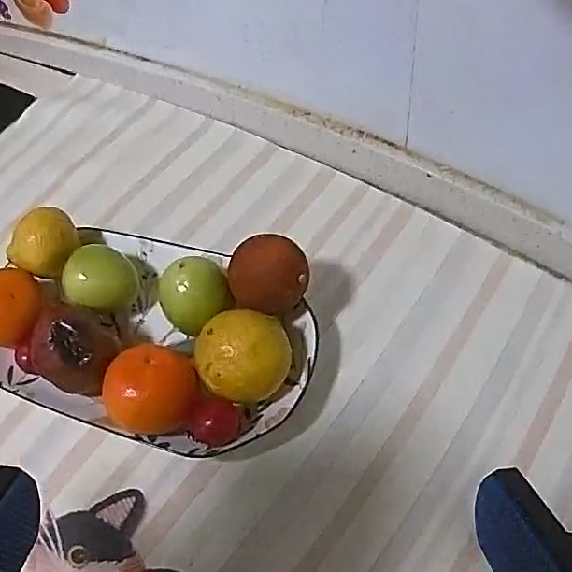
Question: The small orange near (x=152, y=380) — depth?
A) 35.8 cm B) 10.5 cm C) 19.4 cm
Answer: A

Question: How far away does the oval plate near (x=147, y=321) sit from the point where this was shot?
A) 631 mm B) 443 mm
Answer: B

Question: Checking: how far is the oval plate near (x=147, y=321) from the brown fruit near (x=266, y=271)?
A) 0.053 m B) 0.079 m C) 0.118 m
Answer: C

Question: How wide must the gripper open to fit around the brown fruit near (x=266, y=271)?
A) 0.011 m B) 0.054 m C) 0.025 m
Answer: B

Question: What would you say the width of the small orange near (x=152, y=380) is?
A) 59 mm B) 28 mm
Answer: A

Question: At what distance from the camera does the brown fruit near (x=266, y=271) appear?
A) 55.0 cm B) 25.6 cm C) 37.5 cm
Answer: C

